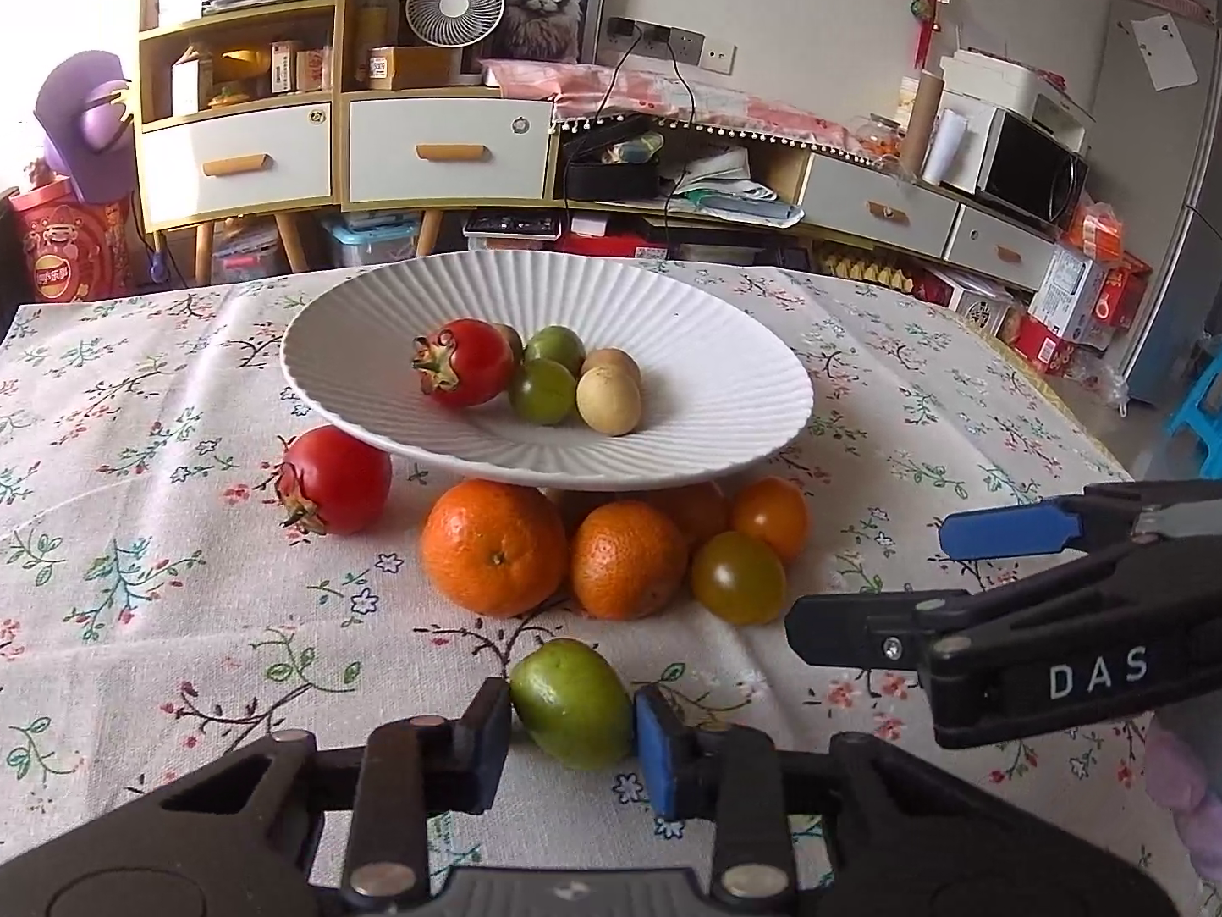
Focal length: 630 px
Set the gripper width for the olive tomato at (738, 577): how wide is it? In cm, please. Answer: 3.1
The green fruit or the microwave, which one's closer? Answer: green fruit
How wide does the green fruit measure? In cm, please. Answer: 2.6
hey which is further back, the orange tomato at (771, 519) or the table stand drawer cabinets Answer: table stand drawer cabinets
